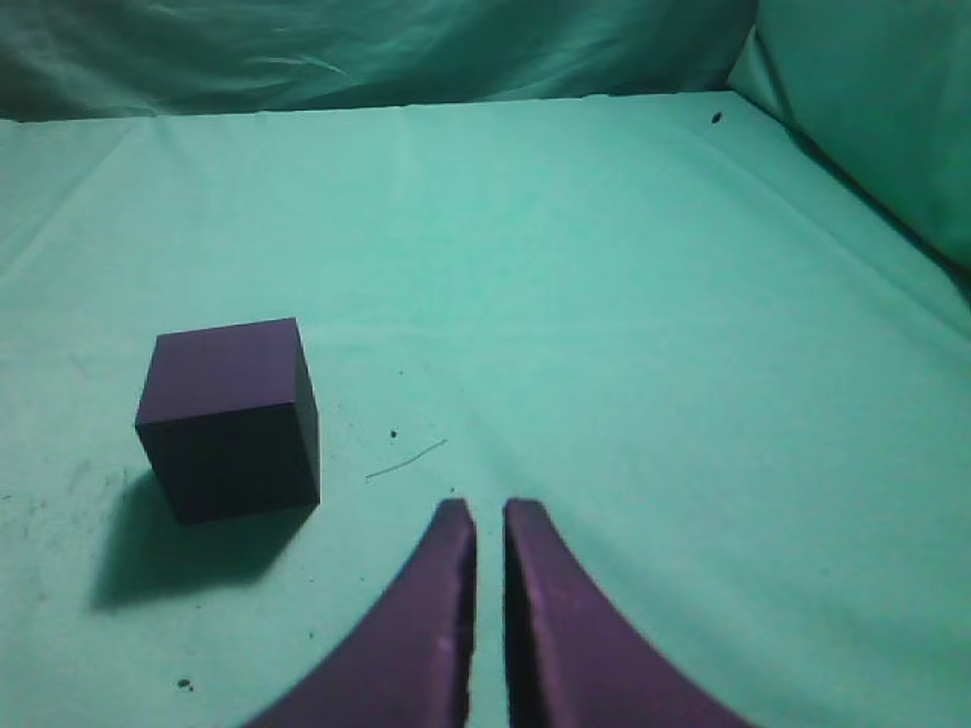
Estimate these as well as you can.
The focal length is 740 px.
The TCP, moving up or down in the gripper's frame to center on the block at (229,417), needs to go 6.6 cm down.
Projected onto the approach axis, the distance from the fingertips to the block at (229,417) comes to 13.7 cm.
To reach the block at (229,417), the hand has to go left.
